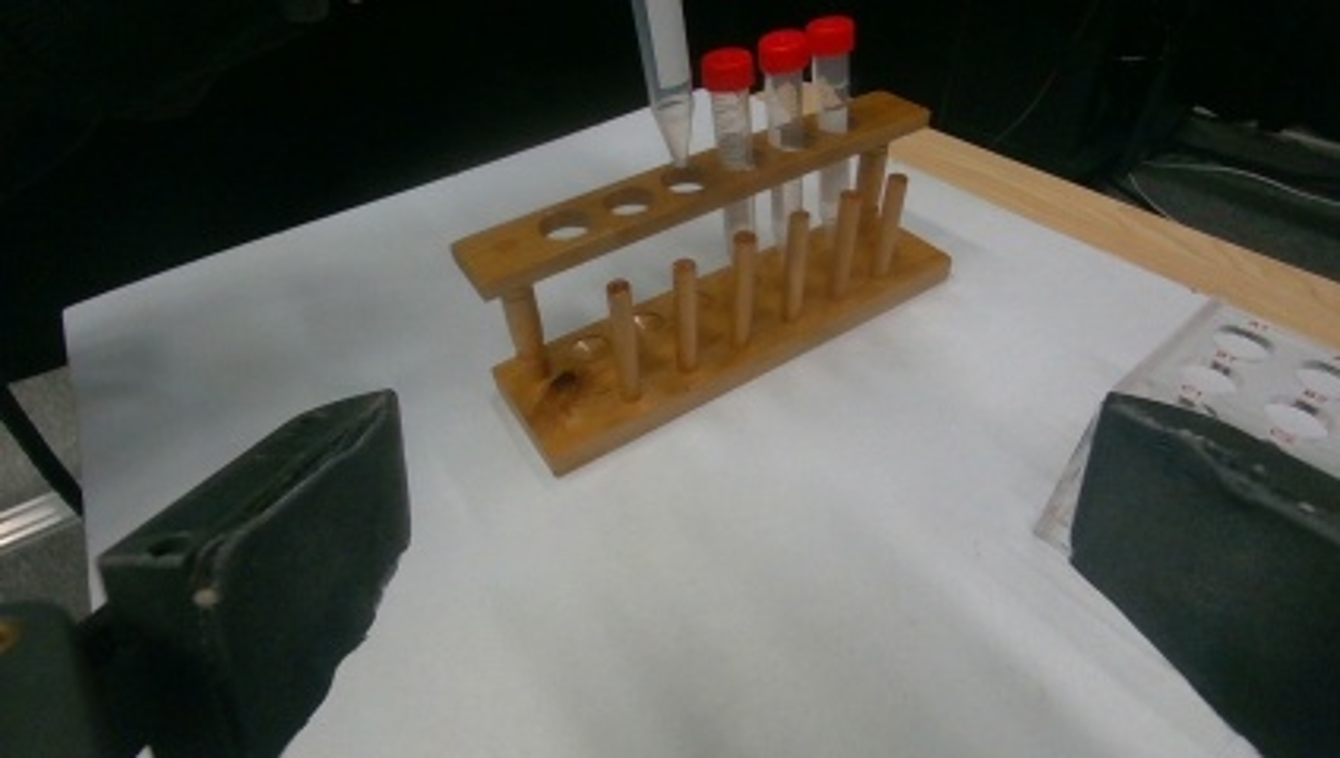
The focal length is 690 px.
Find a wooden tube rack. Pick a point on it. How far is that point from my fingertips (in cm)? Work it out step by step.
Where the fingertips would meet: at (723, 417), depth ~ 11.2 cm
Wooden tube rack: at (602, 383), depth ~ 31.4 cm
Forward = object depth - fingertip depth = 31.4 - 11.2 = 20.2 cm
Right of the fingertips ~ -3.9 cm
Down from the fingertips ~ -0.4 cm
Total distance = sqrt(forward**2 + right**2 + down**2) = sqrt(20.2**2 + (-3.9)**2 + (-0.4)**2) = 20.6 cm
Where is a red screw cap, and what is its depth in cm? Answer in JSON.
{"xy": [829, 33], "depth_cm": 29.7}
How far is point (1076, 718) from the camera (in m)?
0.212
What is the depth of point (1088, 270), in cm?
37.8
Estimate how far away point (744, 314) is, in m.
0.313
